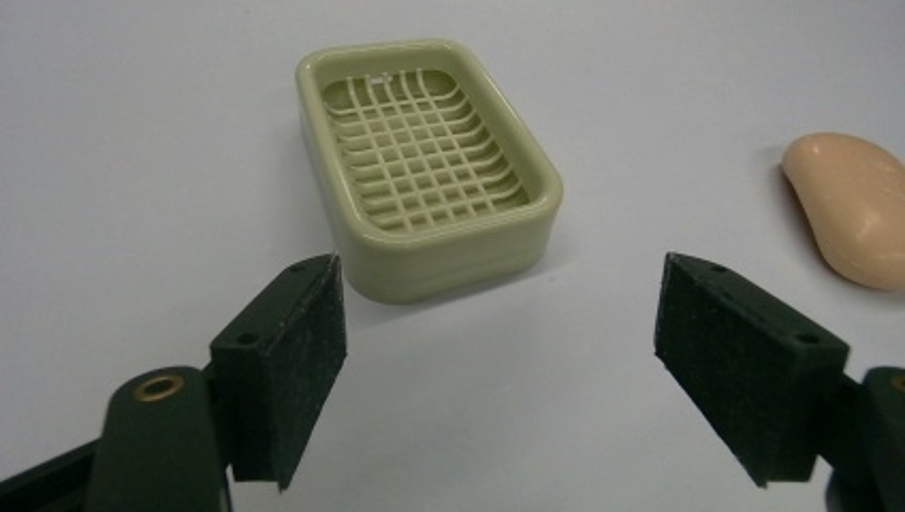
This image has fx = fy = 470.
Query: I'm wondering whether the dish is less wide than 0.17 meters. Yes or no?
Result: yes
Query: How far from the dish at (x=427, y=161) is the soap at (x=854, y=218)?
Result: around 0.187 meters
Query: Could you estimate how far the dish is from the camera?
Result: around 0.200 meters
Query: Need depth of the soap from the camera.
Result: around 0.199 meters
